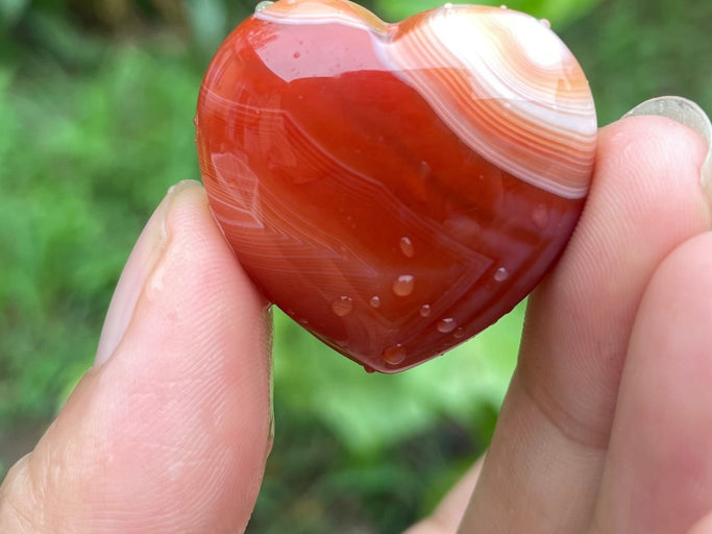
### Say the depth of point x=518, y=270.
Approx. 13.0 centimeters.

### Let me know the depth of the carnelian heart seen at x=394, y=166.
Approx. 12.5 centimeters.

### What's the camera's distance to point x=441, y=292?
Approx. 13.0 centimeters.

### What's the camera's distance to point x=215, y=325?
Approx. 12.8 centimeters.

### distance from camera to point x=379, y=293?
Approx. 12.9 centimeters.

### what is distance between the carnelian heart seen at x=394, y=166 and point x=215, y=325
Approx. 2.4 centimeters.

